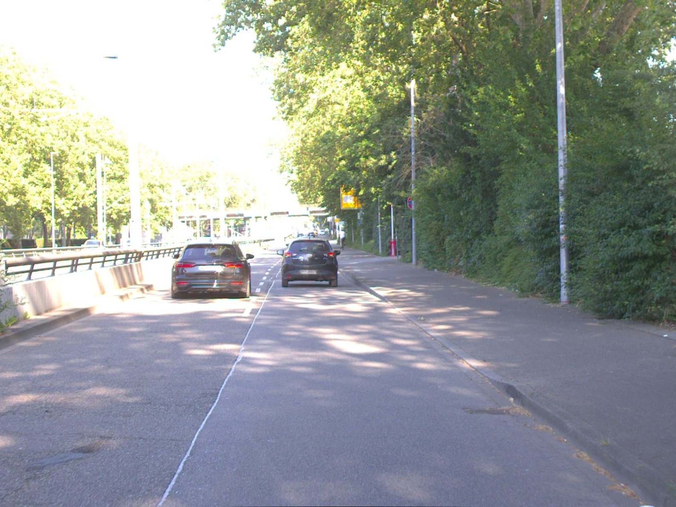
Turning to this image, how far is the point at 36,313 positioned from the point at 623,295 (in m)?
9.46

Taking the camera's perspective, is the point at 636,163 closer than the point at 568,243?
Yes

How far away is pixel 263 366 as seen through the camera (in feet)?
57.3

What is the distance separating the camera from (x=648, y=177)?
20.7 m

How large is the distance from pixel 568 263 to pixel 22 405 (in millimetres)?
16078

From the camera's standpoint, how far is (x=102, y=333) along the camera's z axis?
22879 mm

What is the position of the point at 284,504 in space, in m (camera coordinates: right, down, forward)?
(-0.31, 1.43, 8.33)

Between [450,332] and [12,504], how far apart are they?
15.2 metres

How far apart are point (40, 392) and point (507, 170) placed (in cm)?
2570

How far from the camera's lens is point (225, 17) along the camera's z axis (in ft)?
111

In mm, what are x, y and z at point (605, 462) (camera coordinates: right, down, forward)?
(1817, 1408, 9854)

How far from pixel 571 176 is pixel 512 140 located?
482 cm

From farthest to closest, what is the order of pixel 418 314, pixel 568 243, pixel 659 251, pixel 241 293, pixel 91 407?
pixel 241 293, pixel 418 314, pixel 568 243, pixel 659 251, pixel 91 407

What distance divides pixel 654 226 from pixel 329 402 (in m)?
8.19

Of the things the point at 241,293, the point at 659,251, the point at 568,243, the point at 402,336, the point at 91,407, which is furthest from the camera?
the point at 241,293

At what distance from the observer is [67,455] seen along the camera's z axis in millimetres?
10178

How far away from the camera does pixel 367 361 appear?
18.4 m

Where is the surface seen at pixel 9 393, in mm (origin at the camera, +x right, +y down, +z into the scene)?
(-3237, 1368, 14250)

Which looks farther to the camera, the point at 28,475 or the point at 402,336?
the point at 402,336

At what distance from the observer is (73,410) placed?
42.2 feet

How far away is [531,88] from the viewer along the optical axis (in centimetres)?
3027

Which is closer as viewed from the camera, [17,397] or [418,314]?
[17,397]

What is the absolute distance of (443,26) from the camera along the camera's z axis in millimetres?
39473
